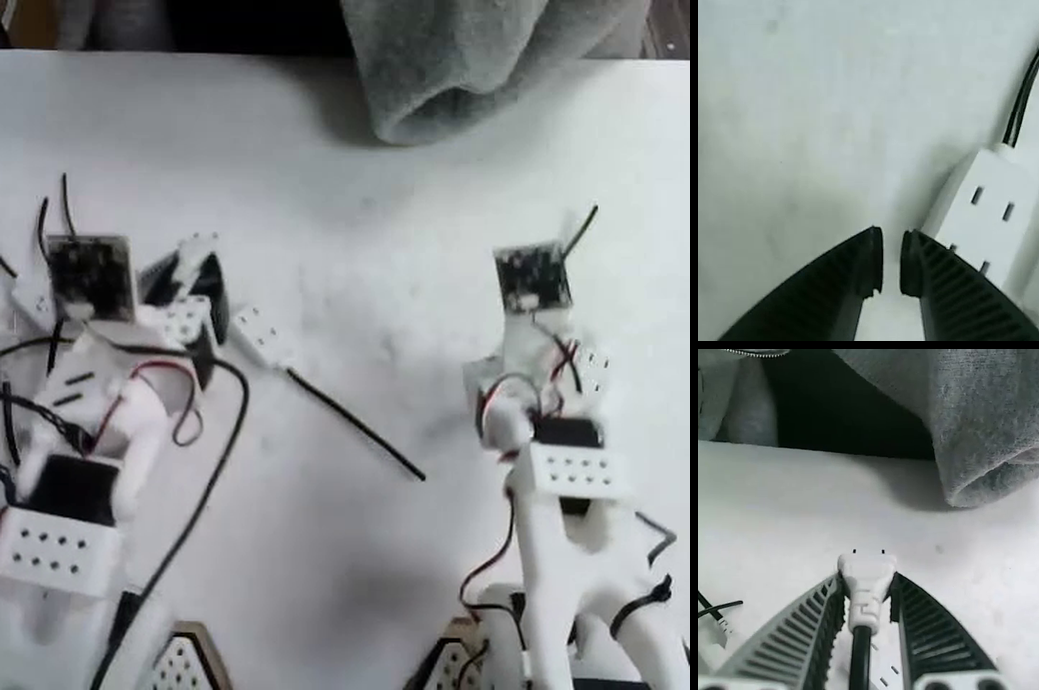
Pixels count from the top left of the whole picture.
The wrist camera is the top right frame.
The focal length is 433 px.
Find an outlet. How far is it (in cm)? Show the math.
Pixel: (982, 212)
Endpoints: (946, 180), (1026, 230)
Apparent span = sqrt((1026 - 946)^2 + (230 - 180)^2) = 94 px
Real span: about 3.3 cm
Depth = focal length * real span / apparent span = 433 * 3.3 / 94 = 15.2 cm
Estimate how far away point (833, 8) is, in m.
0.173
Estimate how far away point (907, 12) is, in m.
0.174
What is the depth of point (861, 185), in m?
0.163
